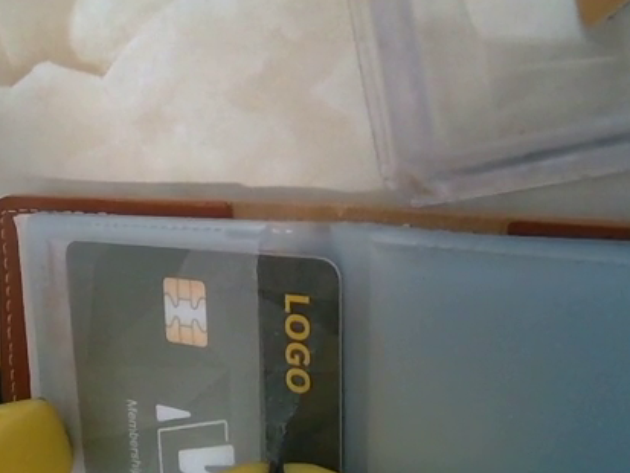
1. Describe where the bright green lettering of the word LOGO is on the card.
The LOGO lettering is yellow, not green; it's near the card's right edge.
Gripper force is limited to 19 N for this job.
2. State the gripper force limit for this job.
19 N
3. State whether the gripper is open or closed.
The gripper looks open, with its yellow fingertips apart.
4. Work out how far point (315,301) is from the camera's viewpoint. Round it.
Close to 9 cm.
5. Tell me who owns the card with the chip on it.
I can't tell who owns the card from this photo.
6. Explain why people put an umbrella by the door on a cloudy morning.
It reminds them to take it along in case it rains.
